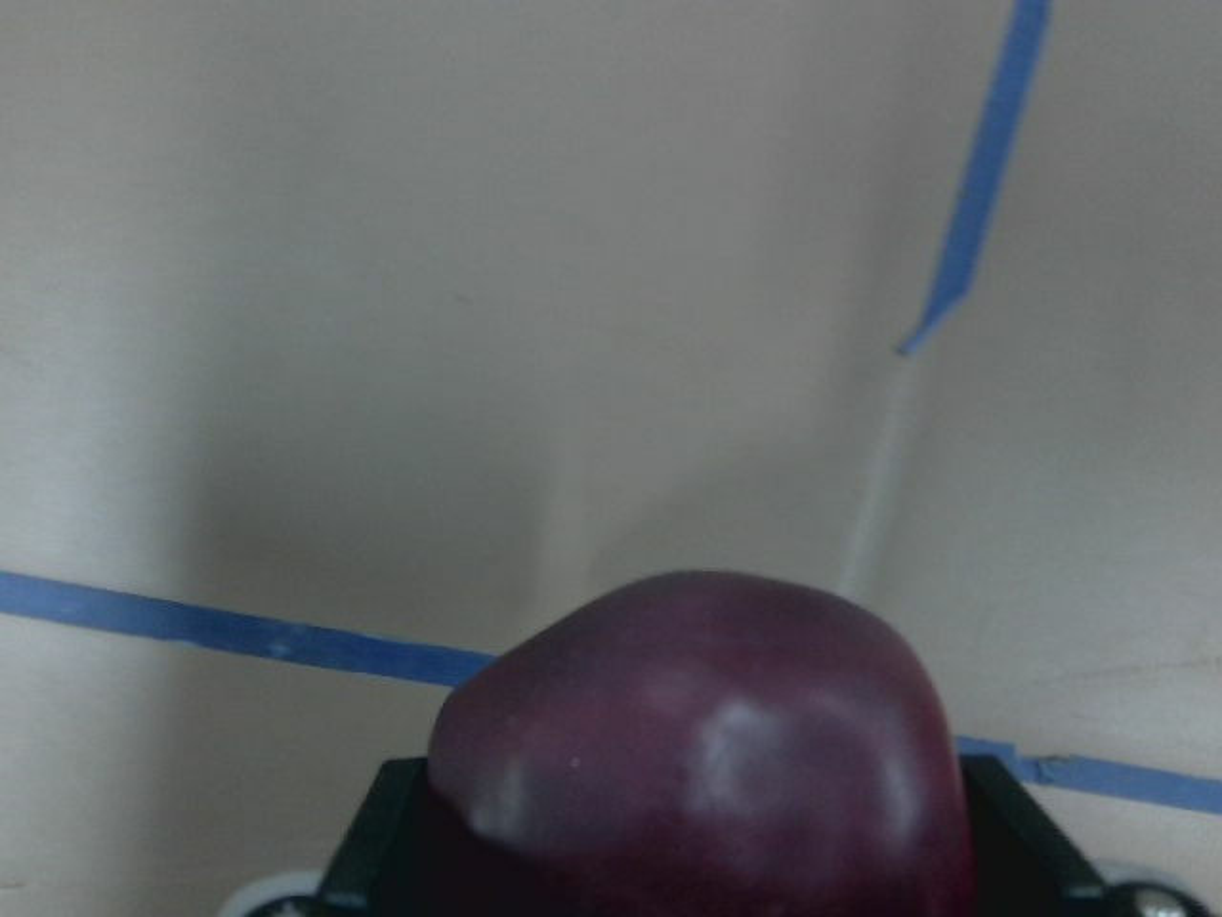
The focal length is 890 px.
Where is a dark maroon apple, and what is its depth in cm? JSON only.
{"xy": [715, 744], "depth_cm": 14.2}
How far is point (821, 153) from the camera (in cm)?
20.9
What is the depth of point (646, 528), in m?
0.218
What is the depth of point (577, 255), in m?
0.207
